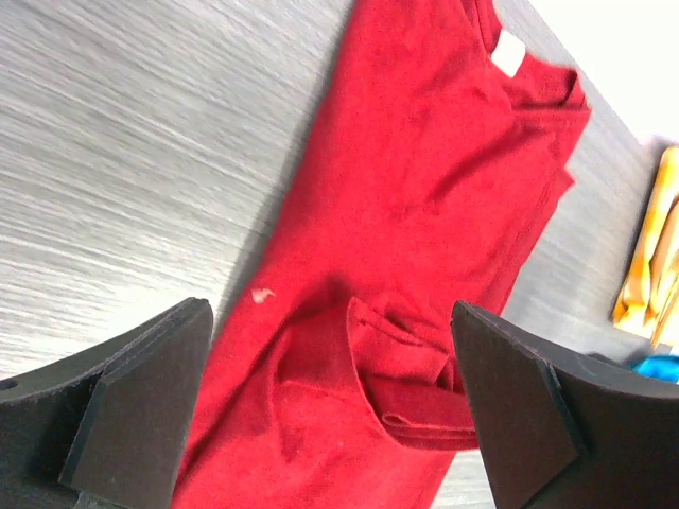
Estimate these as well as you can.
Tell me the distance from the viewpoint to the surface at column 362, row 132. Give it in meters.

0.244

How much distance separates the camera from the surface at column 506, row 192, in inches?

13.0

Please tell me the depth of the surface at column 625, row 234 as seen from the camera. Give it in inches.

18.2

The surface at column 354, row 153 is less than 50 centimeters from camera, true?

Yes

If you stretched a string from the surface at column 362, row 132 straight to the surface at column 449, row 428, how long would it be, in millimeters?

204

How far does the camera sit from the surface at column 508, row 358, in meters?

0.101

